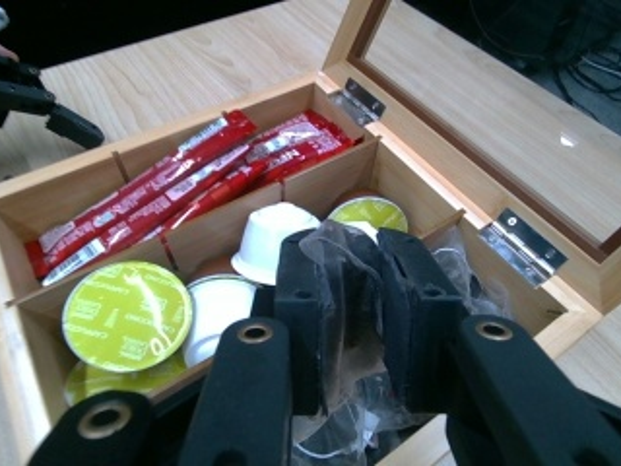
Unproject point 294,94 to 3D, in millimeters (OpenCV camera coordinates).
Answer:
(-11, -94, 287)

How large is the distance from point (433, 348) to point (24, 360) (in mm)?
168

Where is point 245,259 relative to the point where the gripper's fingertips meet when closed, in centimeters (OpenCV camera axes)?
(-4.3, 0.7, 10.7)

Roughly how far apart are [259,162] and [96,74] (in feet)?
0.890

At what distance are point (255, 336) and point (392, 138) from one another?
0.684ft

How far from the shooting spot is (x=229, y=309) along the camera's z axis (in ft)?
0.658

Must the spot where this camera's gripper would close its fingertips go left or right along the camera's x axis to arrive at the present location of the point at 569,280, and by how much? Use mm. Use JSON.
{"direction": "right", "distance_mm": 114}

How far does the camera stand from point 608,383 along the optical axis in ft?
0.808

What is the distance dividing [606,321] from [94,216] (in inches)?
12.73

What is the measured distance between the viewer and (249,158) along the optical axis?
0.872ft

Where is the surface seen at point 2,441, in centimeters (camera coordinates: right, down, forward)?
(-15.9, 10.8, 21.7)

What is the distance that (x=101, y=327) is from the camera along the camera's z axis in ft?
0.592

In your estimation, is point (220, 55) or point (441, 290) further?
point (220, 55)

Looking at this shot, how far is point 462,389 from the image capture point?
0.233ft

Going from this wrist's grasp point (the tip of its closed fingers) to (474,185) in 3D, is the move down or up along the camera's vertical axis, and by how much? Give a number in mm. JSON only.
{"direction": "up", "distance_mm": 32}

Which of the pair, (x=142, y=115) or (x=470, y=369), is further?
(x=142, y=115)

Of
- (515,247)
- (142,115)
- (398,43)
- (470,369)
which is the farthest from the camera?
(142,115)

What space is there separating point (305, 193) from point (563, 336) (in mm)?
148

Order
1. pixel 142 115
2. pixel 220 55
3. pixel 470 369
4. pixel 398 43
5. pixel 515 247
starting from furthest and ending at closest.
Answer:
1. pixel 220 55
2. pixel 142 115
3. pixel 398 43
4. pixel 515 247
5. pixel 470 369

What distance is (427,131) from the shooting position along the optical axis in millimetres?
244

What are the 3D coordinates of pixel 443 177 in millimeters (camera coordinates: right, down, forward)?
(75, -31, 237)

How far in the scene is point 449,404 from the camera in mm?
76

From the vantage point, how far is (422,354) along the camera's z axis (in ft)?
0.249

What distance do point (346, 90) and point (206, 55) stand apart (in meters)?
0.219

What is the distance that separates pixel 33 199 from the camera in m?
0.229

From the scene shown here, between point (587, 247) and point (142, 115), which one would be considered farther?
point (142, 115)

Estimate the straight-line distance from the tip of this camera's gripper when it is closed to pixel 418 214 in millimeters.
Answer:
148
